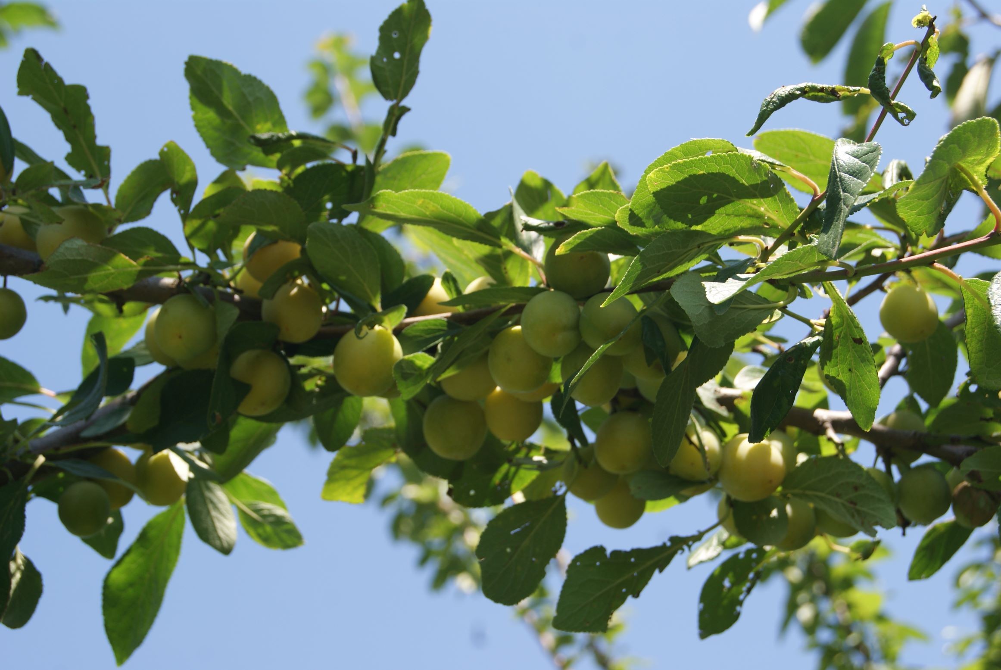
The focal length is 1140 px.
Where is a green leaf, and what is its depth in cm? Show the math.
Position in the image: (140, 582)
Endpoints: (116, 660), (178, 502)
Apparent size = sqrt((178 - 116)**2 + (660 - 502)**2) = 170 px
Real size ~ 6.3 cm
Distance = focal length * real size / apparent size = 1140 * 6.3 / 170 = 42.2 cm
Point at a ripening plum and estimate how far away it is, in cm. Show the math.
Position in the image: (366, 360)
Endpoints: (344, 389), (391, 331)
Apparent size = sqrt((391 - 344)**2 + (389 - 331)**2) = 75 px
Real size ~ 2.3 cm
Distance = focal length * real size / apparent size = 1140 * 2.3 / 75 = 35.0 cm
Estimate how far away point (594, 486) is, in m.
0.39
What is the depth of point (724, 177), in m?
0.29
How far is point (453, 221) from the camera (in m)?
0.35
